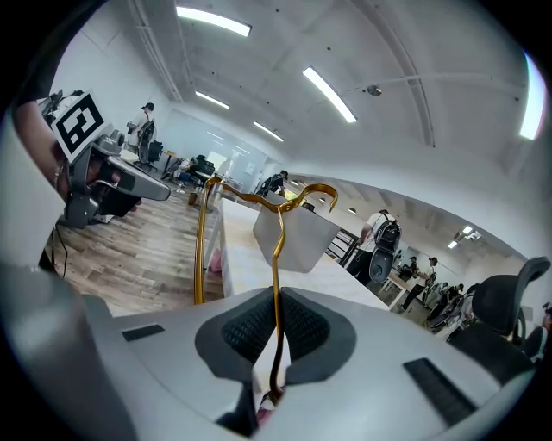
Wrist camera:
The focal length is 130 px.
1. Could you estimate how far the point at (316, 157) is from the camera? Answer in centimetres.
about 476.4 centimetres
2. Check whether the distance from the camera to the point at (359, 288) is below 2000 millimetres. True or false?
true
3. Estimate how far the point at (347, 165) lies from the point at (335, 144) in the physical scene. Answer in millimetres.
about 1111 millimetres
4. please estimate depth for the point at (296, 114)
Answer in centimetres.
about 399.8 centimetres
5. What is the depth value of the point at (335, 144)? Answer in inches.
about 156.8 inches
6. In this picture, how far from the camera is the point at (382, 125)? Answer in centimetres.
about 228.9 centimetres
